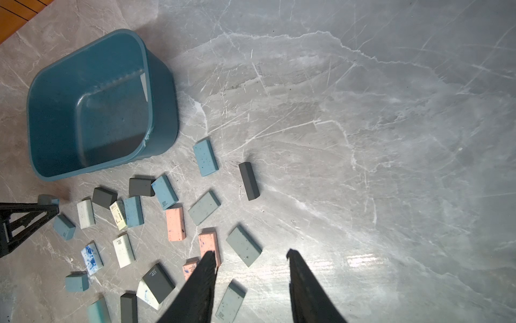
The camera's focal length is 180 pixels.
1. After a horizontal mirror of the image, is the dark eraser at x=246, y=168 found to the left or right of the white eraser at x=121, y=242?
left
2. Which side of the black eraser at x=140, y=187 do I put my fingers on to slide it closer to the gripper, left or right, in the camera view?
left
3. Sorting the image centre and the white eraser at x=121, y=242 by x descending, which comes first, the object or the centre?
the centre
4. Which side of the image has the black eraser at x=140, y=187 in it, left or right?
left
